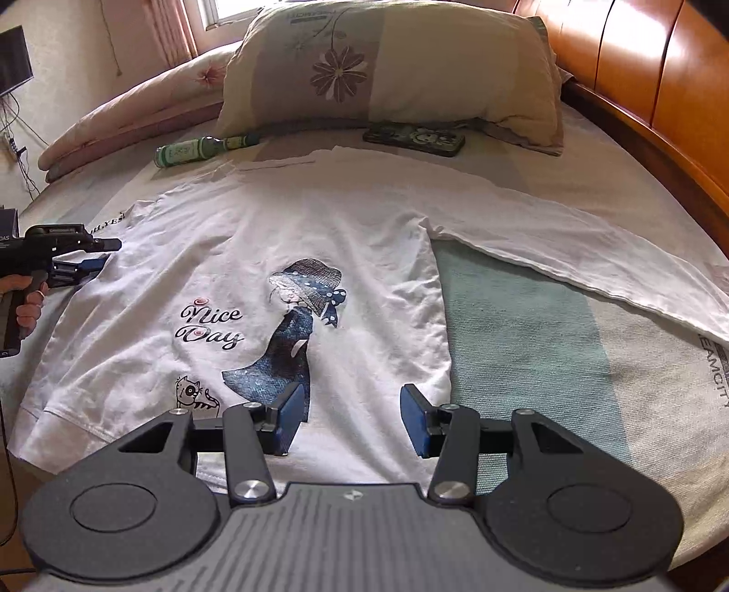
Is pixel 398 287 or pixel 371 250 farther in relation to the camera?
pixel 371 250

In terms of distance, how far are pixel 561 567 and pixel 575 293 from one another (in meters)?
0.28

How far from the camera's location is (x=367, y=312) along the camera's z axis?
27.4cm

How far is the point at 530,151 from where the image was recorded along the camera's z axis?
17.71 inches

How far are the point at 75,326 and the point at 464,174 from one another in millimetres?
540

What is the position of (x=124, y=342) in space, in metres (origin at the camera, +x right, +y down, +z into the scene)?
(-0.231, 0.029, 0.287)

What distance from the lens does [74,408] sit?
241 millimetres

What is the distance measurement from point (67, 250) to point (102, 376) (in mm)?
185

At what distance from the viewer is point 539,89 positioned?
423mm

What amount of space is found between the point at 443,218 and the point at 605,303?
0.605 ft

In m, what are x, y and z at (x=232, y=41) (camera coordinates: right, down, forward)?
(-0.896, -2.022, 1.800)

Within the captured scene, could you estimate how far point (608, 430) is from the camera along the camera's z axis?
0.17m

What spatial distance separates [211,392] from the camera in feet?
0.79

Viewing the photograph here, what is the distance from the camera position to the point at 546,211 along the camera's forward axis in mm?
334

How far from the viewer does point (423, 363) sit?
237 millimetres

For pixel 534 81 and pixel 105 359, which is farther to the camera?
pixel 534 81

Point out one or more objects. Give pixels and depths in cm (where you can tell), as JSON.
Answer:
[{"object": "patterned case", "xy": [415, 139], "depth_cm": 48.8}, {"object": "green bottle", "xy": [201, 148], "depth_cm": 57.9}, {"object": "wooden headboard", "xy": [661, 91]}, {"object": "white long-sleeved shirt", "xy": [319, 237], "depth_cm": 34.4}, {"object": "sheet", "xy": [524, 319], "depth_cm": 24.7}, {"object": "flowered pillow", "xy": [392, 68], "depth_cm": 46.5}]

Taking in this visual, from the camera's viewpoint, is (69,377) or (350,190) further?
(350,190)
